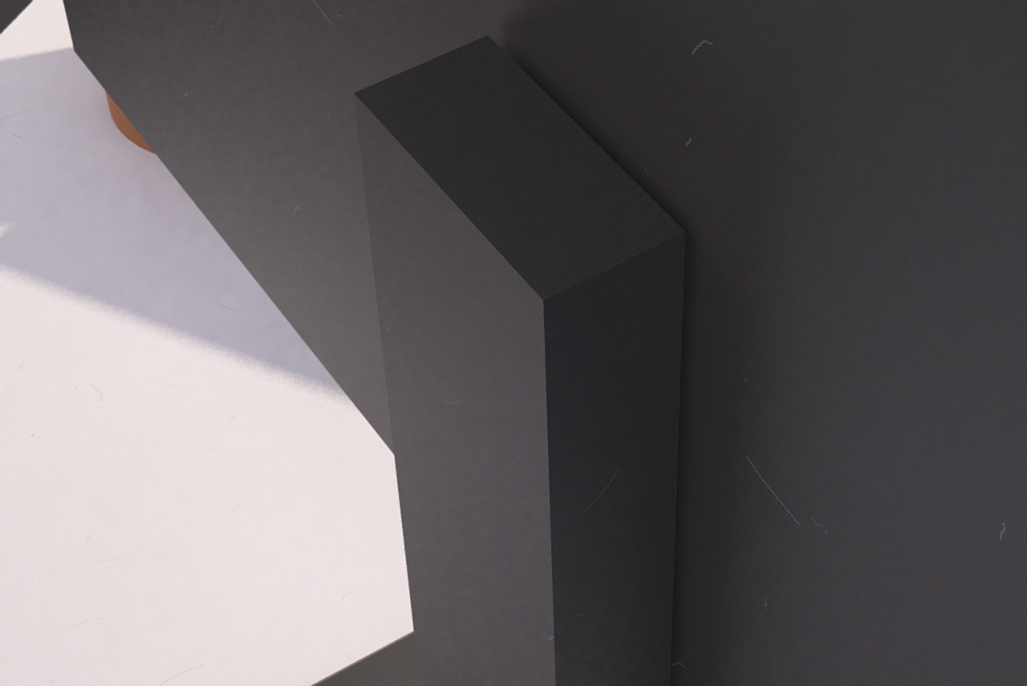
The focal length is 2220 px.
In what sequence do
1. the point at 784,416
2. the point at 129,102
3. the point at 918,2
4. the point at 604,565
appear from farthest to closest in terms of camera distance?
the point at 129,102 → the point at 604,565 → the point at 784,416 → the point at 918,2

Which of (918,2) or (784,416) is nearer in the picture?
(918,2)

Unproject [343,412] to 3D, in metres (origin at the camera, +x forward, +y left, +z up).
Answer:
(0.678, 0.052, -0.021)

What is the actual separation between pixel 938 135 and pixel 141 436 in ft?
1.465

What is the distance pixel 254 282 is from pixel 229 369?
0.038m

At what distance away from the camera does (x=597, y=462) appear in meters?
0.353

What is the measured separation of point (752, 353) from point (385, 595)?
12.52 inches

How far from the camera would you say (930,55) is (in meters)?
0.257

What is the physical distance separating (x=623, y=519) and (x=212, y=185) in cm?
21.4

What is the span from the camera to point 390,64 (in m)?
0.408

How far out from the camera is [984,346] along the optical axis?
0.273 meters

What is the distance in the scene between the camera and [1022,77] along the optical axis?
243 mm

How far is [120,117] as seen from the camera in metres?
0.762

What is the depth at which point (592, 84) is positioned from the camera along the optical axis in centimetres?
33.8

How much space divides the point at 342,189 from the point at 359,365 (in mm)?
57

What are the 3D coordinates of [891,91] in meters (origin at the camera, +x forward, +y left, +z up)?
(0.267, -0.045, 0.030)

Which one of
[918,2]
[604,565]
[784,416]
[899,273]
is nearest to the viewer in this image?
[918,2]

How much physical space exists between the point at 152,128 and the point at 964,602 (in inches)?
12.81

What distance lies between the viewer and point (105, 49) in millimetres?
583

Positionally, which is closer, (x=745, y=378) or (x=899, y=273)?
(x=899, y=273)

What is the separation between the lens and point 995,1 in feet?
0.792

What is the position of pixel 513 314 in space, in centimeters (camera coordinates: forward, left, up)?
(33.2, 0.0, 0.4)

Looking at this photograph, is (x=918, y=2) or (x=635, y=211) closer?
(x=918, y=2)
